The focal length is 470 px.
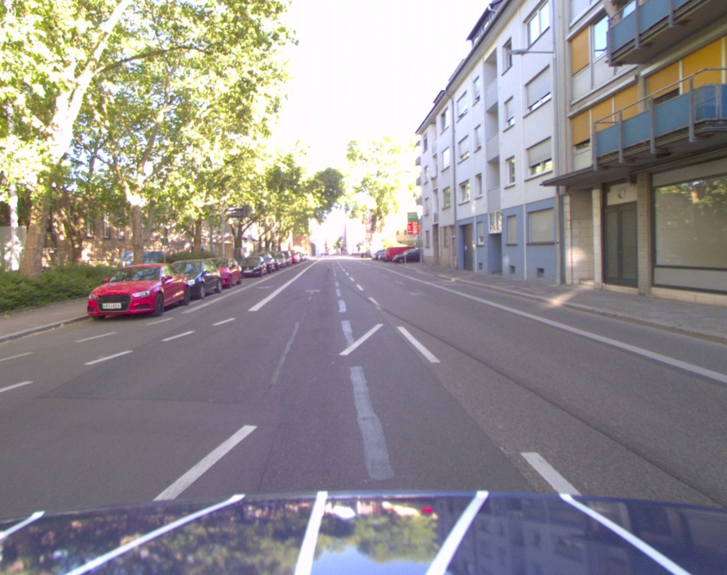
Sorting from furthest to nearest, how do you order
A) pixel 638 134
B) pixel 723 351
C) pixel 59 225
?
pixel 59 225
pixel 638 134
pixel 723 351

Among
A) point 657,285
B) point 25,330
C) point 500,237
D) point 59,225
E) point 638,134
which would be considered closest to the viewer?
point 25,330

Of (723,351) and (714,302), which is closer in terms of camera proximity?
(723,351)

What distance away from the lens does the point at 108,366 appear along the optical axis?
7.25m

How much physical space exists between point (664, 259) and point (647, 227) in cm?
98

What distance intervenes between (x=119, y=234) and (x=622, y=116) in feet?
172

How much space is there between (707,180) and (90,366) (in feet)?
44.3

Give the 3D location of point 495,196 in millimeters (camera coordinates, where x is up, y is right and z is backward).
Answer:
(4841, 6831, -25348)

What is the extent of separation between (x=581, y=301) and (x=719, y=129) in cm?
585

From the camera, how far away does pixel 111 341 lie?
369 inches

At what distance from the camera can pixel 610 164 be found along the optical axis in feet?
41.2

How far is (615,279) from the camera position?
606 inches

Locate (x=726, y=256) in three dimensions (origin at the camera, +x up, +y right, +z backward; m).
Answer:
(0.92, 9.69, -13.65)

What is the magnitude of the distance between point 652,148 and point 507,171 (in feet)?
42.1

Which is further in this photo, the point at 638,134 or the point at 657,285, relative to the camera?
the point at 657,285

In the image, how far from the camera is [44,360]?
7868 millimetres

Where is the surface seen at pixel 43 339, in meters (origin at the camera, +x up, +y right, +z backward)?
(-1.15, -7.13, -10.01)

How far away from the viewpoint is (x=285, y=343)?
28.8 feet

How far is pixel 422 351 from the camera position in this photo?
795 centimetres

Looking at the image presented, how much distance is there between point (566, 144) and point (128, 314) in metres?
15.6

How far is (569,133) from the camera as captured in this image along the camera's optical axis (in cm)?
1733

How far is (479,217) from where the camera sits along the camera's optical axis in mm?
28043

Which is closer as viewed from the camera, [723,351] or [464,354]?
[464,354]
